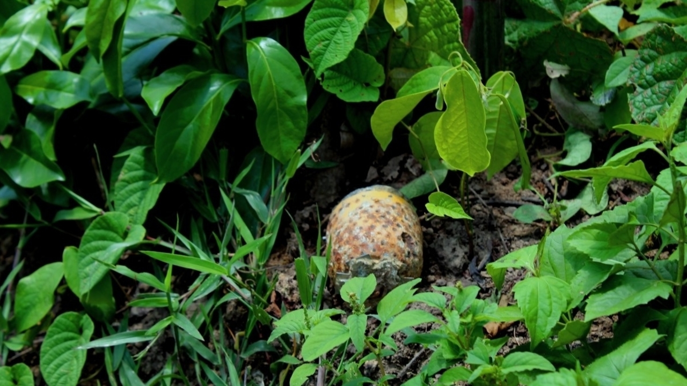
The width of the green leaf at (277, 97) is 0.049 metres.
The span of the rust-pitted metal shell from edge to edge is 0.090 metres.
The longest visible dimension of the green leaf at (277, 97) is 0.118 metres.
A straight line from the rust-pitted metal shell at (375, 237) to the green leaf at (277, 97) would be 0.172 metres long.
